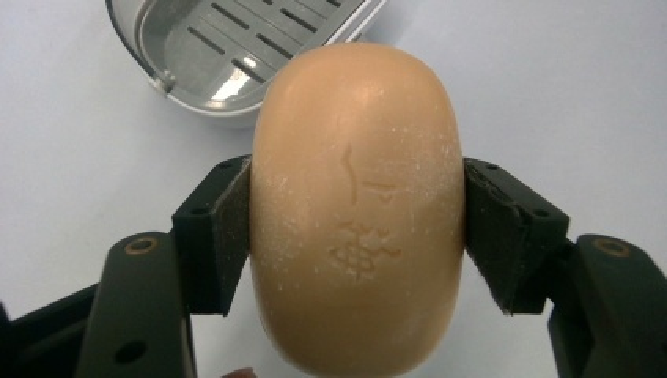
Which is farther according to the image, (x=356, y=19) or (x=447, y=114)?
(x=356, y=19)

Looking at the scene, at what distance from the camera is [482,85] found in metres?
0.20

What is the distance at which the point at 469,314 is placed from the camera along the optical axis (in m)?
0.18

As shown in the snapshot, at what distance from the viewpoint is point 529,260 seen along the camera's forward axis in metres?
0.07

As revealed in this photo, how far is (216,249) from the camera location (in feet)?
0.24

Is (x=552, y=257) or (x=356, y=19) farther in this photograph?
(x=356, y=19)

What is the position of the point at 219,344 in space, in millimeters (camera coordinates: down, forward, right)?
(79, 173, -58)

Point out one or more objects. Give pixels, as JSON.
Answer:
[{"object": "dish", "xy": [228, 54]}]

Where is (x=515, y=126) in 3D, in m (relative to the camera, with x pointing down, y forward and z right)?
(-0.036, 0.194, 0.104)

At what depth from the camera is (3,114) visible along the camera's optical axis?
0.18 m

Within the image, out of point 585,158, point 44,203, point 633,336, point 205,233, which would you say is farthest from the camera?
point 585,158

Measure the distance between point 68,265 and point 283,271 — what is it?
0.511 ft

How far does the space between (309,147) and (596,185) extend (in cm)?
19.6

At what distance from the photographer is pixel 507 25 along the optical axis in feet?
0.66

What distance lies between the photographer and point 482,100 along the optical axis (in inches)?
7.65

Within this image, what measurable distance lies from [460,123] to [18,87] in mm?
238

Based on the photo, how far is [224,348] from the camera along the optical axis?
0.568 feet
